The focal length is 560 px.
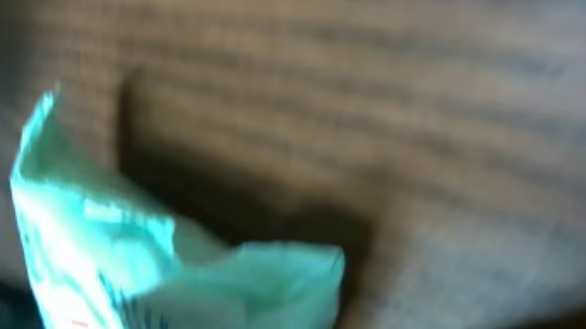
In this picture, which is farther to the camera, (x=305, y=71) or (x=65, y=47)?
(x=65, y=47)

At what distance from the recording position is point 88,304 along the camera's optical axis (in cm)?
12.0

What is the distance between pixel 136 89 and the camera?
127mm

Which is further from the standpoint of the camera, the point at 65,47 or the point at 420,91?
the point at 65,47

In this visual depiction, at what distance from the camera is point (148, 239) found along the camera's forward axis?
0.389ft

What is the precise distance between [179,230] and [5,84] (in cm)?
8.9

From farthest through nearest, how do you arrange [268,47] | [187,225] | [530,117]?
[187,225] → [268,47] → [530,117]

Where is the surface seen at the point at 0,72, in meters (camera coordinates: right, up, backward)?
(-0.091, 0.029, -0.167)

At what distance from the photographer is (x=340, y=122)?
0.10 meters

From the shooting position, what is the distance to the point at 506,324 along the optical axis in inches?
3.42

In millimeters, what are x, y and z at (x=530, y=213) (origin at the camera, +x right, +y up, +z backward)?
(33, -7, -80)

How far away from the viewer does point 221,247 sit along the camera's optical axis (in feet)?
0.39

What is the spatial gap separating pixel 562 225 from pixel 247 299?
6.0 centimetres

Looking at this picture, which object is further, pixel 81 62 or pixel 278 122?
pixel 81 62

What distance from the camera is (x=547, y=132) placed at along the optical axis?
7.6 cm

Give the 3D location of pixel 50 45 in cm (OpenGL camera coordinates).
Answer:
(-6.5, 3.2, -14.4)

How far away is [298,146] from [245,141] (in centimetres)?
1.3

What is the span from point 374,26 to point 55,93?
10.0cm

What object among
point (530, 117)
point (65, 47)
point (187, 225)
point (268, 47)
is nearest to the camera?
point (530, 117)

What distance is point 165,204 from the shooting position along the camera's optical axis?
0.435 feet

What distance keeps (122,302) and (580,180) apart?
0.09 m

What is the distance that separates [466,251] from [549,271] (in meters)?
0.01

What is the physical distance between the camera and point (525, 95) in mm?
76
